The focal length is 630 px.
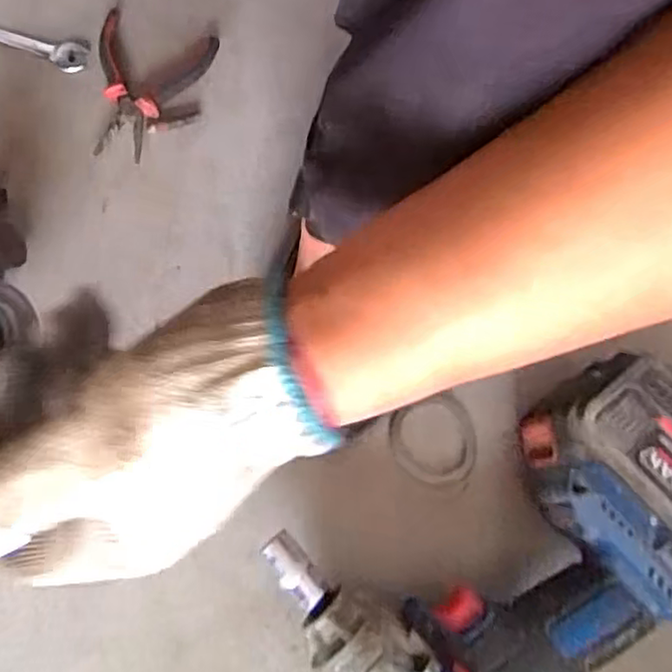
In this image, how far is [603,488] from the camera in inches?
15.92

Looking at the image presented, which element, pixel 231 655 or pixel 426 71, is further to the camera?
pixel 231 655

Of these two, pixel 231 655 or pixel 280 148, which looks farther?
pixel 280 148

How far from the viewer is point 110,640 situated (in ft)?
1.336

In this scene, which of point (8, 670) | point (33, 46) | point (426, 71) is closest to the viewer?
point (426, 71)

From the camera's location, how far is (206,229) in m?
0.481

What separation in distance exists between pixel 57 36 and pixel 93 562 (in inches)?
19.14

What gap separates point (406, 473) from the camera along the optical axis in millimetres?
467

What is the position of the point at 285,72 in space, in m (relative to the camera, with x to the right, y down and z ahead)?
(-0.046, -0.238, 0.534)

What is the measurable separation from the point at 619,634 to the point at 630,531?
2.12 inches

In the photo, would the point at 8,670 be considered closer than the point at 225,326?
No

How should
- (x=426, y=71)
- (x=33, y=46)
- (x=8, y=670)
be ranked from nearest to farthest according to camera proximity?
(x=426, y=71)
(x=8, y=670)
(x=33, y=46)

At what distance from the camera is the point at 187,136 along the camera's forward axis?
49.3cm

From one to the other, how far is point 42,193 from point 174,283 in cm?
12.9

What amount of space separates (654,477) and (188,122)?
38.9cm

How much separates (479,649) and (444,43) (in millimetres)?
323

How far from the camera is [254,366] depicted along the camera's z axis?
20.3cm

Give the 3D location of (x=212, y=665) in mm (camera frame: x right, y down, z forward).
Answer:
(-81, 188, 415)

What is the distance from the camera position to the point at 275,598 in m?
0.422

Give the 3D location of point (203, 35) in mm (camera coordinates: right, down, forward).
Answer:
(-119, -272, 518)

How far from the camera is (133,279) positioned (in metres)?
0.458

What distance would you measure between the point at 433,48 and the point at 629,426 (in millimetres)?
282

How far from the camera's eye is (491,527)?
0.458 meters
